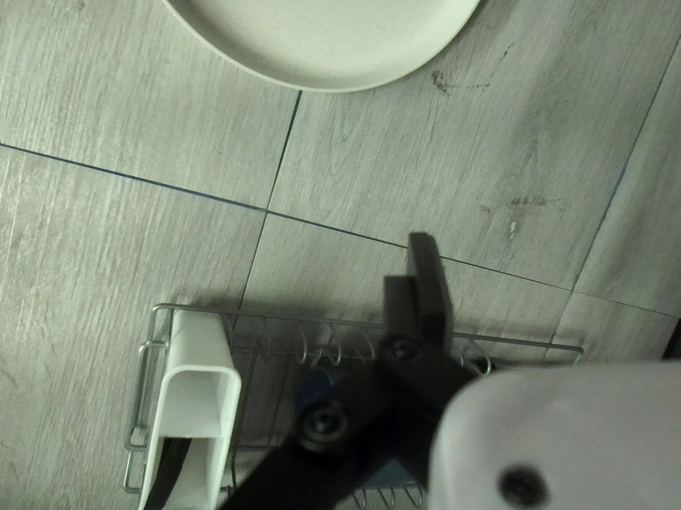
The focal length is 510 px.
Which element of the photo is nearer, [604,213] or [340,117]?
[340,117]

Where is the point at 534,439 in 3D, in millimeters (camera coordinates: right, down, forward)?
(28, 27, 72)

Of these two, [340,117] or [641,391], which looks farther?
[340,117]

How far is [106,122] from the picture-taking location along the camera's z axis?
34.0 centimetres

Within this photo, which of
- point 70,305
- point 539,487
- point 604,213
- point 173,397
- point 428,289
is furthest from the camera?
point 604,213

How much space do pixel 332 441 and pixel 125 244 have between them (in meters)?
0.310

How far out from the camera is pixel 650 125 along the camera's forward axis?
452mm

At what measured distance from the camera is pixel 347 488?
10.0 centimetres

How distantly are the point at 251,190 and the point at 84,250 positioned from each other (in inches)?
4.69

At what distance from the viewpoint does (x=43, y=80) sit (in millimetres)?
324

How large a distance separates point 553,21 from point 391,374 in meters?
0.395

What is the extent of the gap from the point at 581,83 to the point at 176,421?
40.5 cm

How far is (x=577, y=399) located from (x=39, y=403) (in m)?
0.407

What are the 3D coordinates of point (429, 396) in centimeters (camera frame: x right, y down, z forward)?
(1.7, 2.7, 9.7)

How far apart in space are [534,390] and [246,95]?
0.321 metres

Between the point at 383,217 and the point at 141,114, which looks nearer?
the point at 141,114

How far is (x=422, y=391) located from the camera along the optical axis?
99 millimetres

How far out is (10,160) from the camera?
1.091ft

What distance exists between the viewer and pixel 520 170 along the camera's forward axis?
0.430 m

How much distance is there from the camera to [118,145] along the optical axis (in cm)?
34.6

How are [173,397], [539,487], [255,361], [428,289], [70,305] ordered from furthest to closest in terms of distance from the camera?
[255,361]
[70,305]
[173,397]
[428,289]
[539,487]

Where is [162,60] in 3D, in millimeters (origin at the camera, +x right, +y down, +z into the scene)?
(-114, -125, 337)

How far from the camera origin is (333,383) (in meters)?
0.377
